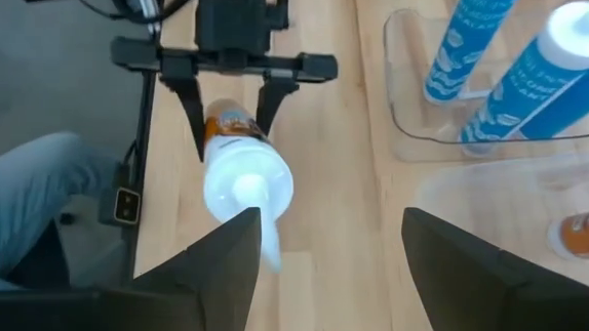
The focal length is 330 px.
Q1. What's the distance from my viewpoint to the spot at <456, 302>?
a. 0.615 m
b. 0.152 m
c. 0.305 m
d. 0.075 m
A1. d.

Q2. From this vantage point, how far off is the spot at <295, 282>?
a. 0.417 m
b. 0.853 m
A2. a.

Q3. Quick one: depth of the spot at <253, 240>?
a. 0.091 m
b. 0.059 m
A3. a.

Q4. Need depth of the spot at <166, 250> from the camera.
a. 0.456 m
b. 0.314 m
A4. a.

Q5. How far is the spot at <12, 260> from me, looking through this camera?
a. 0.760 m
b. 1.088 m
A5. a.

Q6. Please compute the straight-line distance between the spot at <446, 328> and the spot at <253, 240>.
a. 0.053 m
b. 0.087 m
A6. a.

